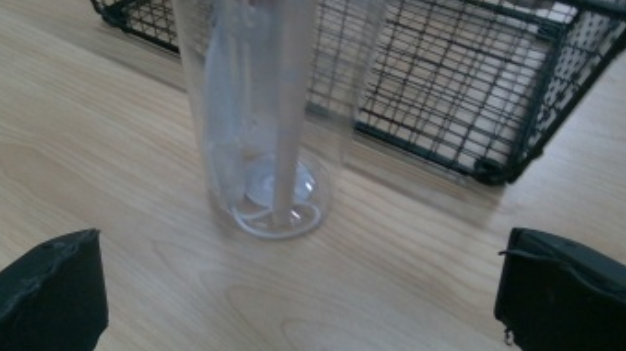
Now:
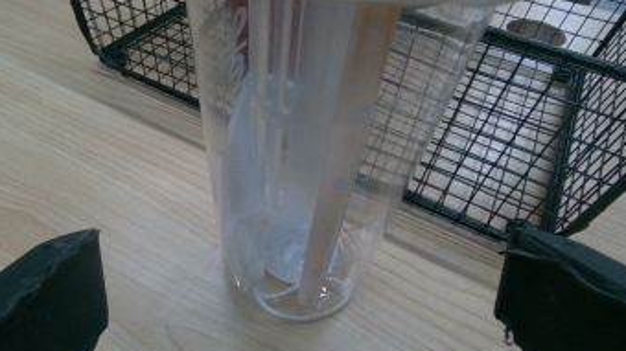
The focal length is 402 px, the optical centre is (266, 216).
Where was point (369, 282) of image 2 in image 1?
[340, 209]
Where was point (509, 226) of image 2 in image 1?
[477, 165]
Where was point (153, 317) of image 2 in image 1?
[142, 233]
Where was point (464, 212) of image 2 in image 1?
[436, 150]
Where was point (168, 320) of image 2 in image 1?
[155, 237]
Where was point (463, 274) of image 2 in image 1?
[429, 205]
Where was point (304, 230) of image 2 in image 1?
[273, 146]
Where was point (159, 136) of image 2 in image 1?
[154, 85]
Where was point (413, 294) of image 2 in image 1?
[381, 220]
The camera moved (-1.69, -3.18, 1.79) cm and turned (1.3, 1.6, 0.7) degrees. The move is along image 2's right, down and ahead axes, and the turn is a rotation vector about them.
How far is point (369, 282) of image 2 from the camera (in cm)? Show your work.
In image 1: (340, 209)
Lens distortion: small
With the camera's turn undone = (340, 209) rotated by (-1.3, -1.6, -0.7) degrees = (328, 217)
Parallax in y = 217 - 282 = -65 px
Pixels from centre = 217 - 216 = 1 px
Depth = (focal length · move down - pixels from centre · move ahead) / parallax = (402 · (-3.18) - 1 · 1.79) / (-65) = (-1278.36 - 1.79) / (-65) = -1280.15 / (-65) = 19.7 cm
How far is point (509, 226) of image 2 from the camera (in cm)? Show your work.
In image 1: (477, 165)
Lens distortion: small
With the camera's turn undone = (477, 165) rotated by (-1.3, -1.6, -0.7) degrees = (462, 172)
Parallax in y = 172 - 226 = -54 px
Pixels from centre = 172 - 216 = -44 px
Depth = (focal length · move down - pixels from centre · move ahead) / parallax = (402 · (-3.18) - (-44) · 1.79) / (-54) = (-1278.36 - (-78.76)) / (-54) = -1199.6 / (-54) = 22.2 cm
